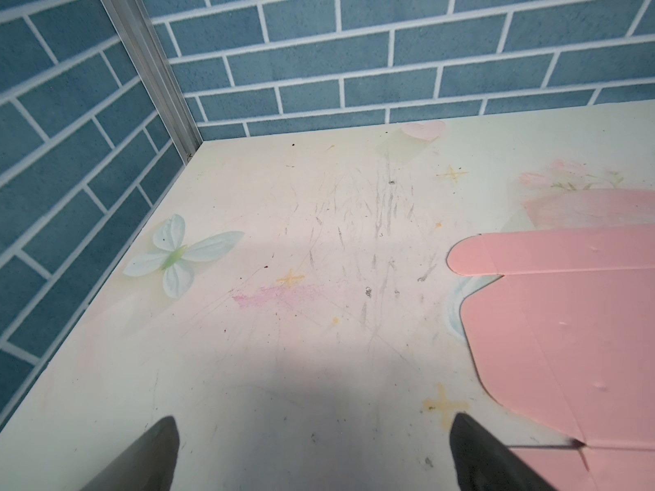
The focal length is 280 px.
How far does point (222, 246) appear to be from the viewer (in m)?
0.27

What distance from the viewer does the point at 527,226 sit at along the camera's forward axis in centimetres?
24.2

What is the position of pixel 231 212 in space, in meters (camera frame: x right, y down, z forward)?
(-0.108, -0.032, 0.304)

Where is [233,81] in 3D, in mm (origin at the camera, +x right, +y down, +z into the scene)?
(-138, -220, 409)

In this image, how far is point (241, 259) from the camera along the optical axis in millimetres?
254

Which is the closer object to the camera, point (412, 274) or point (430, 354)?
point (430, 354)

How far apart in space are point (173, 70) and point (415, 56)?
334 millimetres

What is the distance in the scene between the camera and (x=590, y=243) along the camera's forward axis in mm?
223

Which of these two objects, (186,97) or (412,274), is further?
(186,97)

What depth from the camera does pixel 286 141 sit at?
396mm

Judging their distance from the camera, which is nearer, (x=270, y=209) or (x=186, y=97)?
(x=270, y=209)

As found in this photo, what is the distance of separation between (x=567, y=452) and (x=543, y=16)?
0.40 meters

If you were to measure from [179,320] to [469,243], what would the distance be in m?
0.25

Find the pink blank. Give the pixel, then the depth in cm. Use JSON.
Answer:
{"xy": [588, 319], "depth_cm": 18.4}

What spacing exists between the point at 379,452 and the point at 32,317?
321 mm

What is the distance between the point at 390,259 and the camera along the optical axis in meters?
0.23

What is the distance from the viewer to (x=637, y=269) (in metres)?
0.20

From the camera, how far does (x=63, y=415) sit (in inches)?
6.83
